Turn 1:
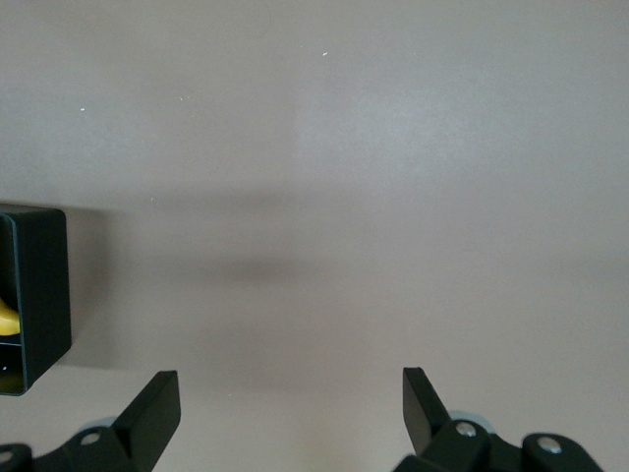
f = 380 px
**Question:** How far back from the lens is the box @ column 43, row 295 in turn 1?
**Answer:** 50.9cm

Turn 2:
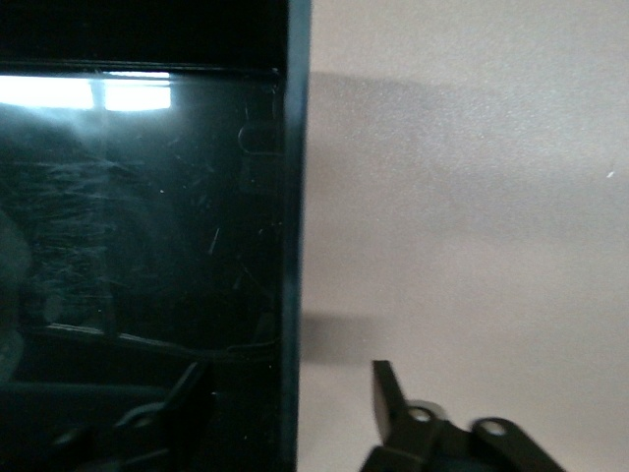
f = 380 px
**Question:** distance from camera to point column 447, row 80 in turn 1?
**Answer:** 48.9cm

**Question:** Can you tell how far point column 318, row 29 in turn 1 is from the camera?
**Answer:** 48.4cm

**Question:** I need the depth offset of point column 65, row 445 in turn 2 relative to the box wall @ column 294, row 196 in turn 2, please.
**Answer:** 2.3cm

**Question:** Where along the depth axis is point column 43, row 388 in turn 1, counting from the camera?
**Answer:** 60.2cm

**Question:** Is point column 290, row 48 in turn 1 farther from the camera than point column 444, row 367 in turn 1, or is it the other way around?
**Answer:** Point column 444, row 367 in turn 1

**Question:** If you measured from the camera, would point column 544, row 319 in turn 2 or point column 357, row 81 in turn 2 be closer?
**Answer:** Point column 357, row 81 in turn 2

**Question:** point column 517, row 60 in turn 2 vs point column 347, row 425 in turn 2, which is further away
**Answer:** Point column 347, row 425 in turn 2

